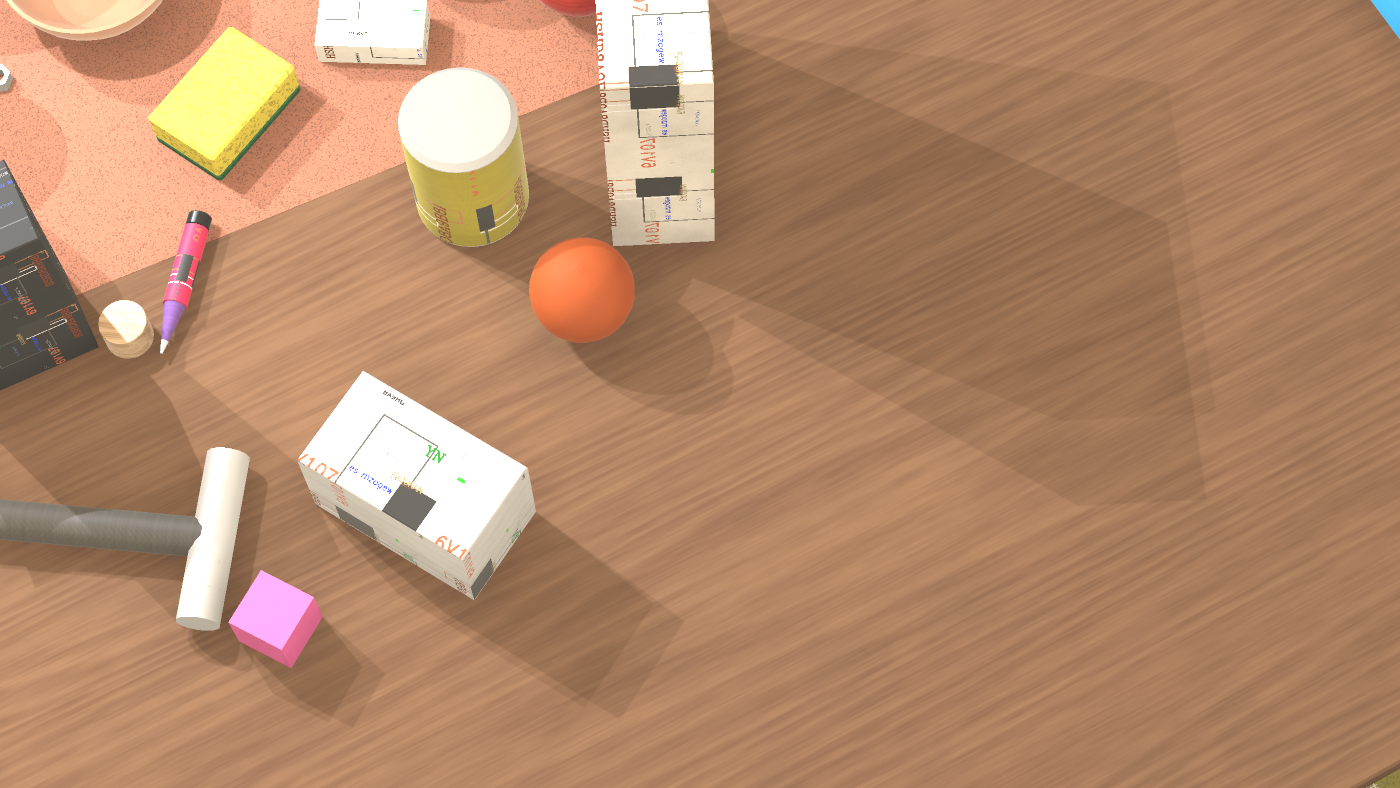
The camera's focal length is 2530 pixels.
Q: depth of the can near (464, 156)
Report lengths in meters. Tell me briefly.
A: 1.55 meters, roughly.
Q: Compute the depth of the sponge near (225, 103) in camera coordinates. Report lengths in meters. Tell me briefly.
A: 1.65 meters or so.
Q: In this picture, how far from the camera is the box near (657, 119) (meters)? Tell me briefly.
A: Looks like 1.49 meters.
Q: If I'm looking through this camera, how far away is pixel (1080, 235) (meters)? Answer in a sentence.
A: It's roughly 1.65 meters from the lens.
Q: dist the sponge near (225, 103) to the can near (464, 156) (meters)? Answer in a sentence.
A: My estimate is 0.20 meters.
